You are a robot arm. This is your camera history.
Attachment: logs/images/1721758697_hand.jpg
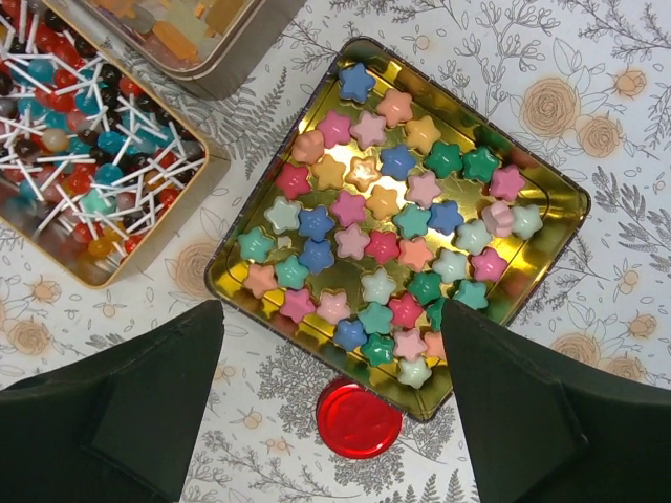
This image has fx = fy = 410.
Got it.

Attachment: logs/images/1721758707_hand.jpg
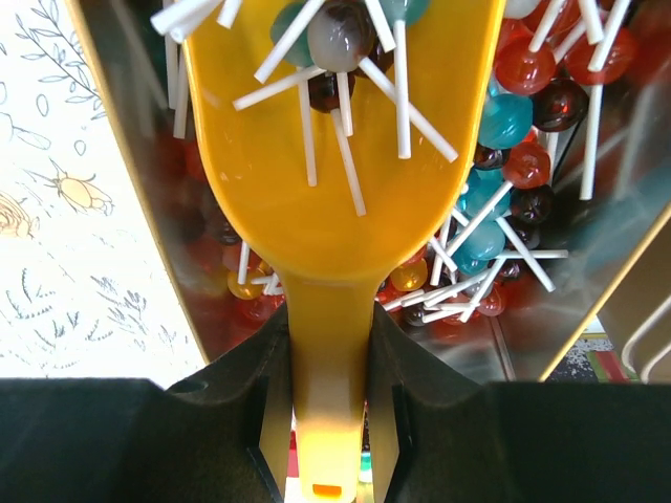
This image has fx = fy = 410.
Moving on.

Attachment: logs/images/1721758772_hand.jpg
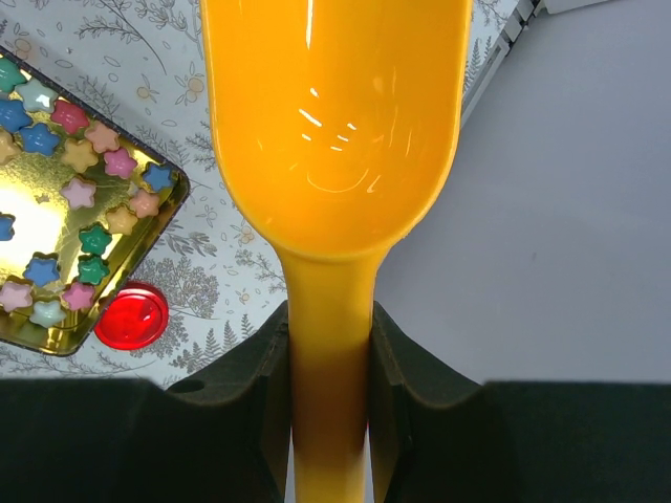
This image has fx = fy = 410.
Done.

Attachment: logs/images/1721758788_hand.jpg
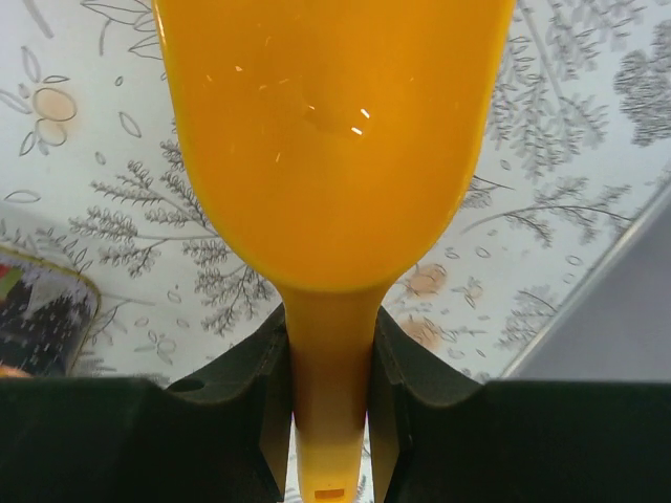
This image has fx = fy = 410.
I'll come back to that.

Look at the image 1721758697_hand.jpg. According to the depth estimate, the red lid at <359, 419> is 0.30 m from the camera.
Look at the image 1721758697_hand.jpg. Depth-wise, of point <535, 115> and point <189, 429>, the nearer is point <189, 429>.
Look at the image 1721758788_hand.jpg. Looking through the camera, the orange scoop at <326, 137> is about 0.08 m away.
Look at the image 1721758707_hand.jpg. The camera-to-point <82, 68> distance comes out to 0.12 m.
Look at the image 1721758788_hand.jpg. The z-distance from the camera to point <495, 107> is 0.17 m.
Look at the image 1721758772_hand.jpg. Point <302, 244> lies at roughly 0.10 m from the camera.
